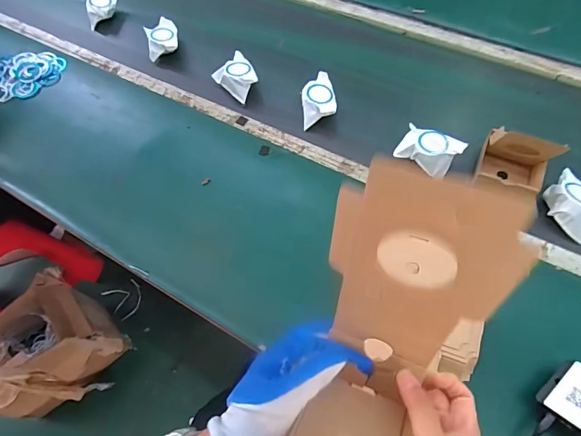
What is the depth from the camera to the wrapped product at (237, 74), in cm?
82.9
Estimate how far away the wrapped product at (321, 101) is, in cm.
77.7
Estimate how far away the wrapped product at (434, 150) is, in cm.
70.1
